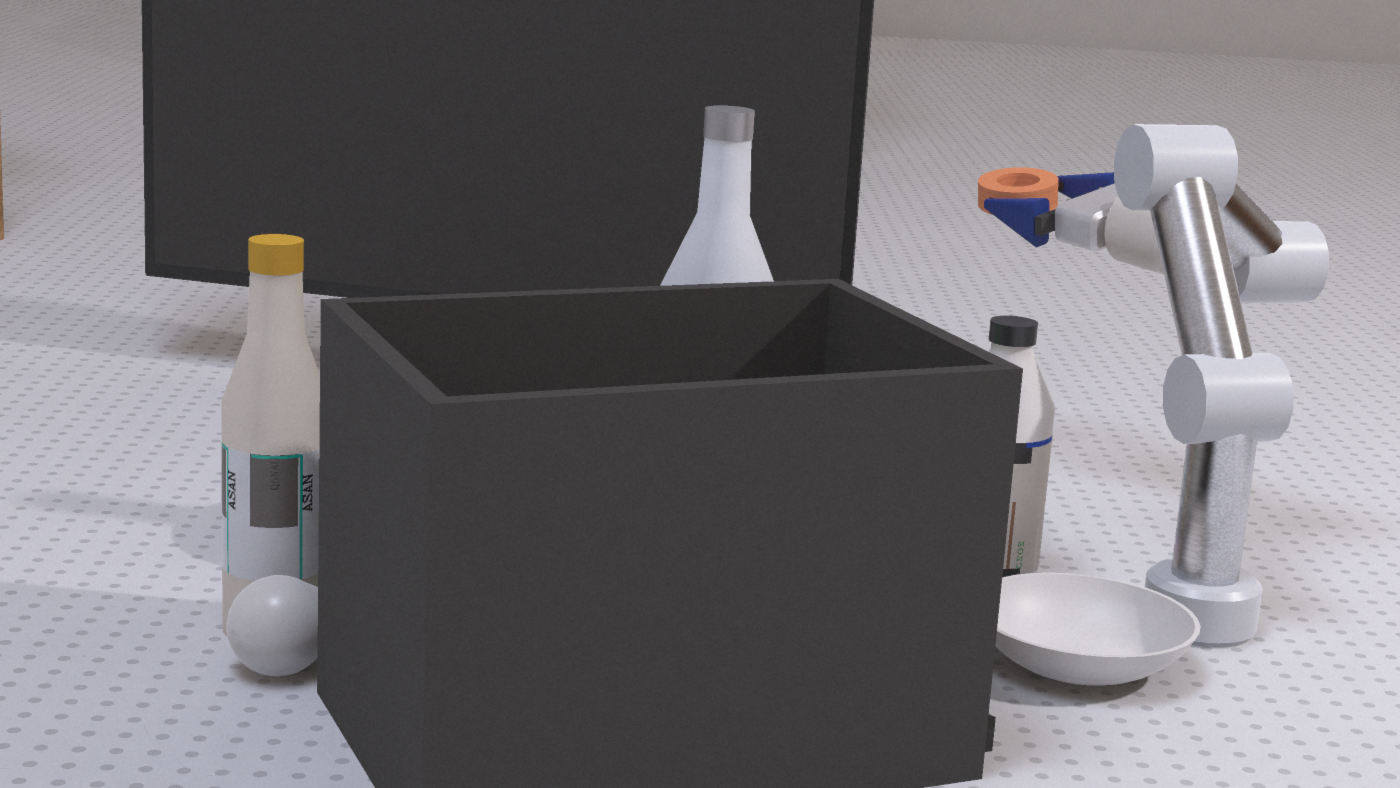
Q: How much extra distance from the camera does the monitor at pixel (x=492, y=137) have compared with the bowl at pixel (x=1090, y=628)? A rough figure will do. Answer in a sentence.
A: The front-to-back separation from the bowl at pixel (x=1090, y=628) back to the monitor at pixel (x=492, y=137) is 0.4 m.
Q: I'd like the distance from the camera to the bulb at pixel (x=275, y=625). A rough figure will do. Answer in a sentence.
A: The bulb at pixel (x=275, y=625) is at a depth of 1.2 m.
Q: Who's closer to the camera, the point at (x=195, y=559) or the point at (x=368, y=615)? Answer in a sentence.
A: Of the point at (x=195, y=559) and the point at (x=368, y=615), the lower depth value goes to the point at (x=368, y=615).
Q: Can you tell how far the point at (x=346, y=463) is from the camera? A rough figure will do. Answer in a sentence.
A: Looking through the camera, the point at (x=346, y=463) is about 1.1 m away.
Q: Report the depth value at the point at (x=312, y=627). A rough figure will do. Answer in a sentence.
A: In camera coordinates, the point at (x=312, y=627) has a depth of 1.2 m.
Q: What depth does the camera see the point at (x=392, y=727) at? A rough figure will do. Answer in a sentence.
A: From the viewpoint of this photo, the point at (x=392, y=727) is 1.0 m away.
